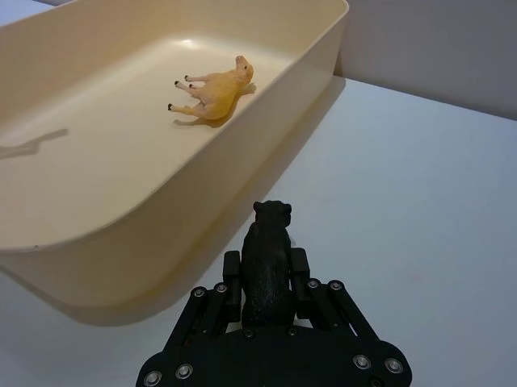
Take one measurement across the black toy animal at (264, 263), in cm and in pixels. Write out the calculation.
Real size ≈ 2.4 cm
Opposite edges: (241, 264), (290, 262)
Size in pixels = √((290 - 241)² + (264 - 262)²) = 49 px
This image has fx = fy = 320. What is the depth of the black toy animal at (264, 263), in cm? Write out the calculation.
Distance from the camera = focal length · real size / size in pixels = 320 · 2.4 / 49 = 15.7 cm
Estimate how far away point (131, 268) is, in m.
0.157
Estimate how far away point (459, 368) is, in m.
0.167
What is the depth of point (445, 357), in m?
0.170
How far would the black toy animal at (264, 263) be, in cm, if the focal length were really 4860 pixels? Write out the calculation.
Distance from the camera = focal length · real size / size in pixels = 4860 · 2.4 / 49 = 238.0 cm
